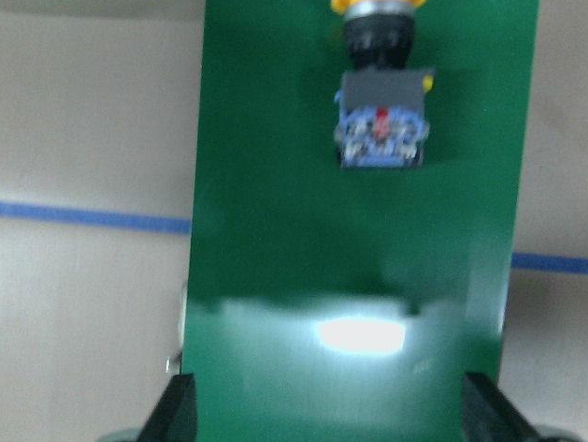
How far do you reckon the point at (293,422) is from the point at (178,101), in millimetres? Digits only.
Answer:
197
What's the extra depth of the point at (46,307) beyond the point at (293,422), in millimetres? Digits only.
Answer:
79
what is distance of the point at (167,68) to the camera
Use millimetres. Digits only.
Answer:
271
I'm checking: the point at (30,360) further than 200 millimeters from the camera? (Y/N)
Answer:
Y
Tell me the distance from the viewpoint to the point at (178,101). Use millimetres. Digits only.
Answer:
272
Say the depth of the point at (357,58). Use millimetres. Digits only.
Answer:
187
Need depth of the point at (400,369) from the camera. Use millimetres. Digits only.
Answer:
203
